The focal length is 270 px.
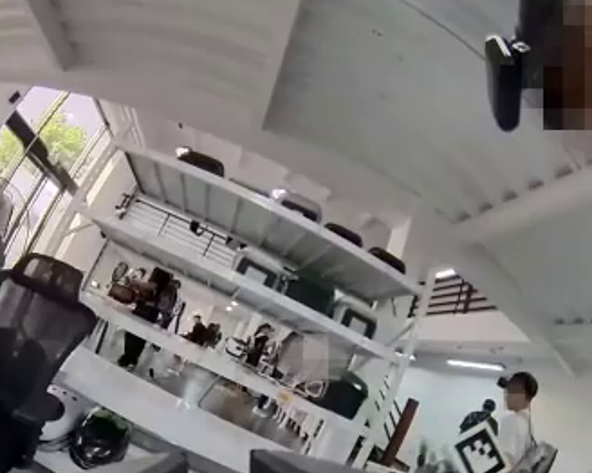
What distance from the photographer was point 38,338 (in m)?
0.71

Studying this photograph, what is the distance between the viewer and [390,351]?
1393mm

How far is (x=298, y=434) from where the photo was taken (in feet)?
12.26

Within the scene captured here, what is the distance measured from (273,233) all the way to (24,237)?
555.3 centimetres

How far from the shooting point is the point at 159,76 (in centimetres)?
211.5

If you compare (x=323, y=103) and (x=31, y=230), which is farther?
(x=31, y=230)

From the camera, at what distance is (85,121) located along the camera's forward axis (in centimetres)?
504.5

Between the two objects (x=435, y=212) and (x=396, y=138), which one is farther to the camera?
(x=435, y=212)

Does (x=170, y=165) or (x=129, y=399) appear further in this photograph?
(x=170, y=165)

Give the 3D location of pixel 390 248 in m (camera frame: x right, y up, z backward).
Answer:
(0.805, -0.078, -2.403)

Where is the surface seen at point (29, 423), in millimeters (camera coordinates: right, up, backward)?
(-690, -457, -368)

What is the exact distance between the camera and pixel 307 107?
6.940 feet

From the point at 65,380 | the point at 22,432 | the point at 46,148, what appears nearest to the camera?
the point at 22,432

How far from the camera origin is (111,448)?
2.871 ft

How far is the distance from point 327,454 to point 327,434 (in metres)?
0.14

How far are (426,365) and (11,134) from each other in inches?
351.31

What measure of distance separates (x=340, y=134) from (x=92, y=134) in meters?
6.27

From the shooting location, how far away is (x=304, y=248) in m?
1.74

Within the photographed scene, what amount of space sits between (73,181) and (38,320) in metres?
6.21

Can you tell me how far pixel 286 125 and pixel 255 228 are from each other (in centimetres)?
103.8

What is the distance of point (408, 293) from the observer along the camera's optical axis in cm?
163.5

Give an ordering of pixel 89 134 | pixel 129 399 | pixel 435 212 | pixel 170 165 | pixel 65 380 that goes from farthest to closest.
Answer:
1. pixel 89 134
2. pixel 435 212
3. pixel 170 165
4. pixel 129 399
5. pixel 65 380

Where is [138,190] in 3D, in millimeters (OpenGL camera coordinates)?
(-1098, 391, -1790)
